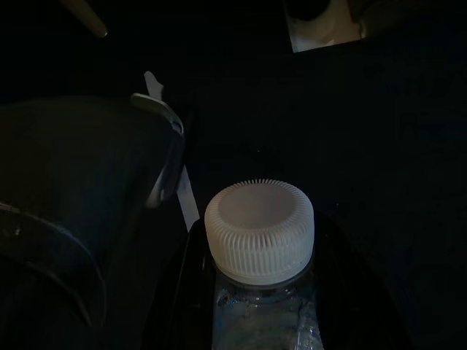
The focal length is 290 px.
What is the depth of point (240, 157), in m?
0.614
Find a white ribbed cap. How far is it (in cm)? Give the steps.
Pixel: (260, 220)
Endpoints: (206, 232), (314, 232)
Size in the image = 314 - 206 = 108 px
True size ≈ 2.6 cm
Depth = focal length * true size / size in the image = 290 * 2.6 / 108 = 7.0 cm
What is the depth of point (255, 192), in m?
0.081
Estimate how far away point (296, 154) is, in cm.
62.9
